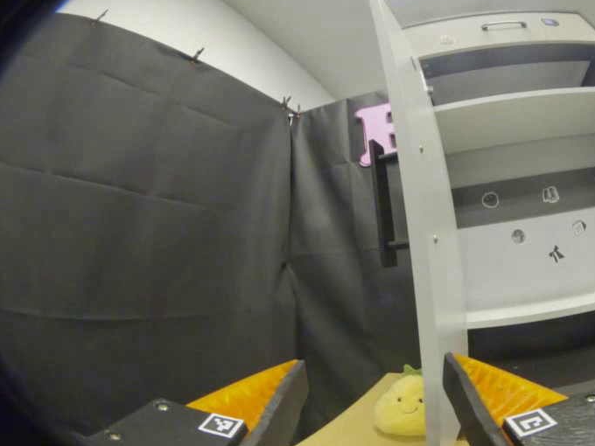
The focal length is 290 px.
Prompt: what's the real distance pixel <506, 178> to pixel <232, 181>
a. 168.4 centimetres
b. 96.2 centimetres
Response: b

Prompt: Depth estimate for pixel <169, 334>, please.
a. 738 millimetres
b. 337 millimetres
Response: a

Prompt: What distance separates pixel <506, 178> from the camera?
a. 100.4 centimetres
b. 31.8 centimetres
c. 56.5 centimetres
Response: c

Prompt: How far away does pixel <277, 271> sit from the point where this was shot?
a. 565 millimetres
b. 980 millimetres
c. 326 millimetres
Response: b

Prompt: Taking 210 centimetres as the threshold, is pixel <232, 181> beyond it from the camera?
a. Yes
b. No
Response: b

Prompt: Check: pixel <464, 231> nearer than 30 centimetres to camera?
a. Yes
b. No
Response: b

